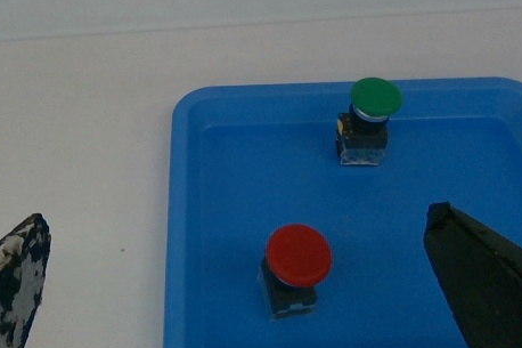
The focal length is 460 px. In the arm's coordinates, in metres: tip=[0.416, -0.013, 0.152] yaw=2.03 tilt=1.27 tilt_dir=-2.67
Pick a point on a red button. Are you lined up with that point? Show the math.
Red button: pixel (296, 260)
Spot straight below the gripper: below the image
Offset right in the image ≈ 0.039 m
Offset up in the image ≈ 0.069 m
Image right, in the arm's axes = (cos(yaw), sin(yaw)) = (cos(2.03), sin(2.03)) = (-0.443, 0.896)
Image up, in the arm's axes = (-sin(yaw), cos(yaw)) = (-0.896, -0.443)
Move = offset right * image right + offset up * image up = 0.039 * (-0.443, 0.896) + 0.069 * (-0.896, -0.443) = (-0.079, 0.004) m
Goal = tip + move = (0.416, -0.013) + (-0.079, 0.004) = (0.337, -0.009) m
Distance to move = sqrt((-0.079)^2 + 0.004^2) = 0.079 m
Lined up (within 0.02 m)? 0.079 >= 0.02, so no
